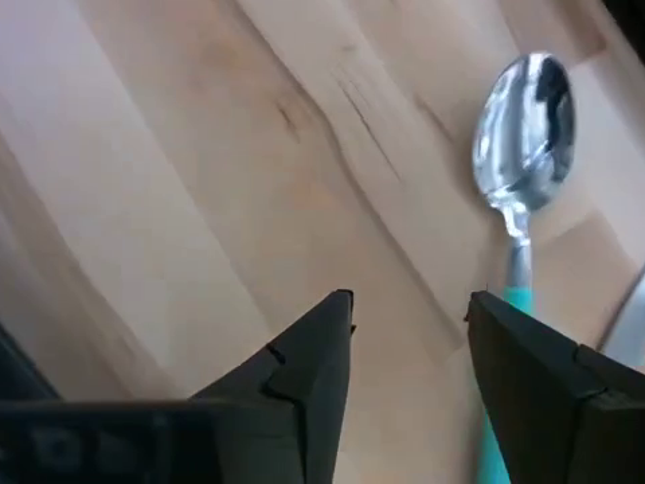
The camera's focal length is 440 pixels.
**Which way would you flick the knife located at (629, 340), right or left from the camera's view, to shrink its gap to the spoon located at (524, 129)?
a: right
b: left**
b

**If the image were flipped so that left becomes right, which side of the spoon located at (524, 129) would the knife located at (629, 340) be on, left or right?
a: left
b: right**
a

